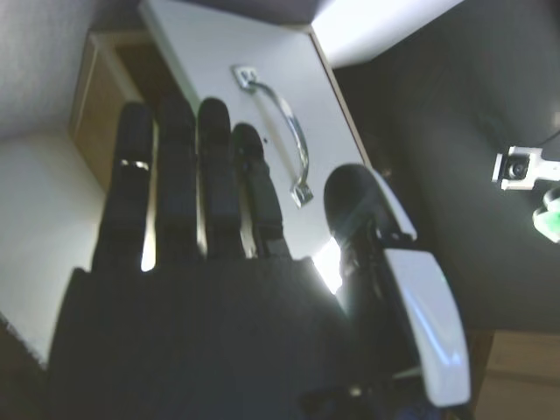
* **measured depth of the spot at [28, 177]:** 32 centimeters
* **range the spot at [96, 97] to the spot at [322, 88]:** 28 centimeters
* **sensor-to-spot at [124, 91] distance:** 22 centimeters
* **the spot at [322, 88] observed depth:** 39 centimeters
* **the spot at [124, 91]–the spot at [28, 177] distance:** 21 centimeters
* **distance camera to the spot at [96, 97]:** 26 centimeters
